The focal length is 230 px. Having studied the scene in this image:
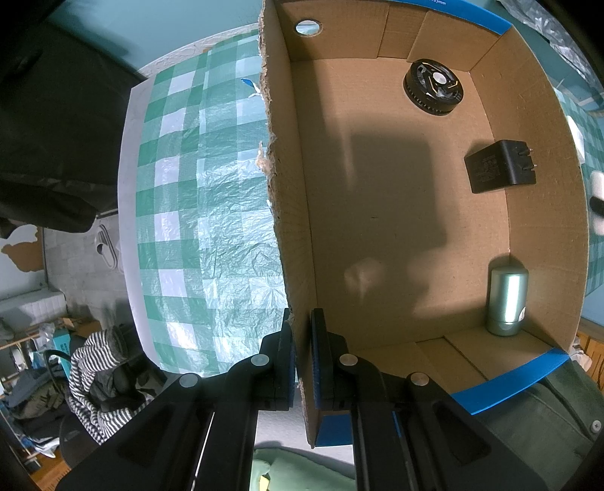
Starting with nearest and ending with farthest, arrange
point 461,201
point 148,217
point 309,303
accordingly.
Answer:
point 309,303 → point 461,201 → point 148,217

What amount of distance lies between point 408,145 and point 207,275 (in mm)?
227

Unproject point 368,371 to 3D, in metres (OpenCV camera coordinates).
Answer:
(0.024, 0.041, 0.071)

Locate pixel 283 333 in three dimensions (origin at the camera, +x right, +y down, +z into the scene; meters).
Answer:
(-0.007, 0.034, 0.095)

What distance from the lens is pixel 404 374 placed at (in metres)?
0.148

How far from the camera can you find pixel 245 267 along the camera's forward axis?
208 millimetres

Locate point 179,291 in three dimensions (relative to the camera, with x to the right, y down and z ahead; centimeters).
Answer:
(-12.8, 3.9, 21.7)

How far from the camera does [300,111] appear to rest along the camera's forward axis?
186mm

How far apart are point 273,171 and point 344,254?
124mm

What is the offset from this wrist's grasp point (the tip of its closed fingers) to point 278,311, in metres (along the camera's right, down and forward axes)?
(-0.020, 0.018, 0.079)

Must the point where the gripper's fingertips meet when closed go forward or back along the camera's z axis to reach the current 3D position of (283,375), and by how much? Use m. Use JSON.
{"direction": "back", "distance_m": 0.056}

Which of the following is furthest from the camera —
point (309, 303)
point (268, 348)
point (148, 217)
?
point (148, 217)

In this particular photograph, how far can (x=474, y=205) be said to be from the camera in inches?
7.00

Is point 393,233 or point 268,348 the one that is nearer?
point 268,348

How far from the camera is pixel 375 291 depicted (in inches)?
7.68

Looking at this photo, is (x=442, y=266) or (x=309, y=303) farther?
(x=442, y=266)

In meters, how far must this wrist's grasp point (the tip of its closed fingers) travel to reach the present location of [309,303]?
0.012

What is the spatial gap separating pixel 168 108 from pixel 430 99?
0.920 feet

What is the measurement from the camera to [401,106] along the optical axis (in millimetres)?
176

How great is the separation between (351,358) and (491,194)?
0.742 ft

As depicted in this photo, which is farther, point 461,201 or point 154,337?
point 154,337

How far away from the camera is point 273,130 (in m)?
0.085

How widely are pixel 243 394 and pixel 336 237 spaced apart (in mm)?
153

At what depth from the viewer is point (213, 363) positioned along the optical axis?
222 mm

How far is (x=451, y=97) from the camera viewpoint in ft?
0.473

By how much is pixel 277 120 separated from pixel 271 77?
1.00 inches

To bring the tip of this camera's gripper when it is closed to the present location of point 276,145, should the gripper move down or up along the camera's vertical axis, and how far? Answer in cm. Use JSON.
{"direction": "up", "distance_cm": 8.0}
